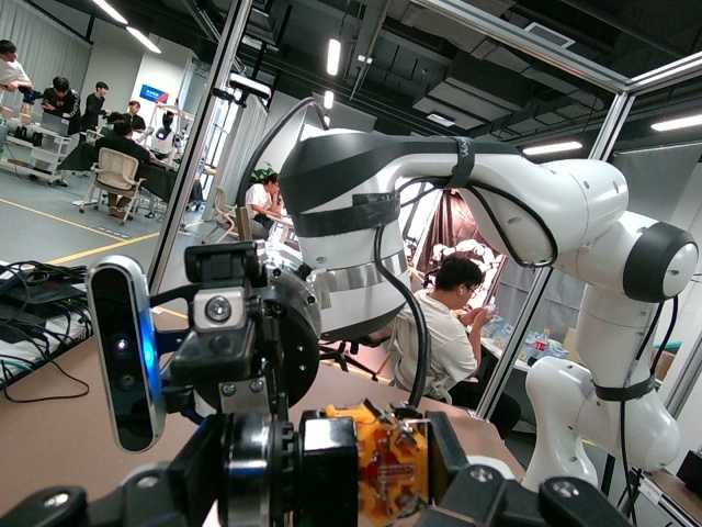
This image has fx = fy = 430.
Query: Work out whether the switch at pixel <389, 468> or the spot at pixel <357, 399> is the more distant one.
Result: the spot at pixel <357, 399>
Query: Is the spot at pixel <666, 264> at less than 31 cm from the camera?
Result: no
Query: I need to know which is nearer the camera, the spot at pixel <619, 385> or the spot at pixel <373, 394>.
Result: the spot at pixel <619, 385>
Query: What is the depth value of the spot at pixel <74, 281>?
Result: 118 cm
Query: How much distance separates the camera from the spot at pixel <348, 378>?
Result: 142 cm
Query: The spot at pixel <582, 382>: more than 100 cm from the lens or not?
Result: no
Query: I need the actual distance from the spot at pixel <373, 394> to the switch at pixel <389, 468>, not the on-screen one.
Result: 128 cm
Query: Give the 3D distance separating the spot at pixel <348, 378> and the spot at pixel <666, 264>.
Result: 104 cm
